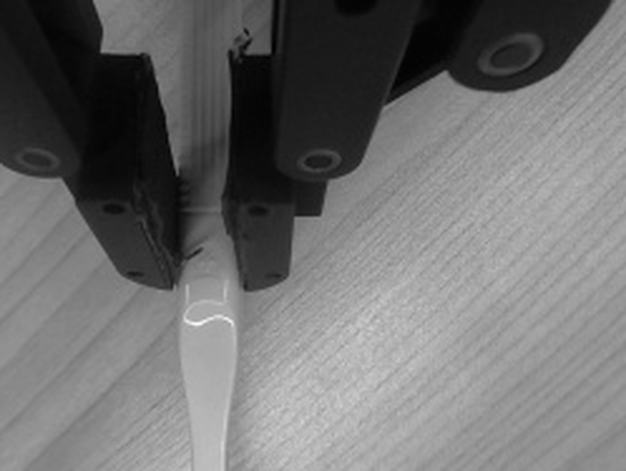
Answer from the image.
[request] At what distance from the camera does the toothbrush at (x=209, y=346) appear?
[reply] About 9.9 cm.
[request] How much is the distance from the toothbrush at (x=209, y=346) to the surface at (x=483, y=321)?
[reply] About 6.8 cm.
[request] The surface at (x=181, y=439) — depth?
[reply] About 12.8 cm.
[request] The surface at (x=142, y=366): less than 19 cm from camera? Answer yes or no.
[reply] Yes.
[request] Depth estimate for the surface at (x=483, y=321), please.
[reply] About 13.3 cm.
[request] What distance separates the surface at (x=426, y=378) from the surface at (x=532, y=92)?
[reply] About 7.2 cm.
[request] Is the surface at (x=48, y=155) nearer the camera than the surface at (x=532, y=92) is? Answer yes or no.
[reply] Yes.
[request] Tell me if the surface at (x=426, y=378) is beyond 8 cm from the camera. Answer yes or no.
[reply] Yes.
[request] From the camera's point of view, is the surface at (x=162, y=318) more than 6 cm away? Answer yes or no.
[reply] Yes.
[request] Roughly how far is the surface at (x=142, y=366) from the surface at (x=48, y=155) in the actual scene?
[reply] About 7.1 cm.
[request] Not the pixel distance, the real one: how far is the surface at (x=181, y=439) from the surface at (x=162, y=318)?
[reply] About 2.9 cm.
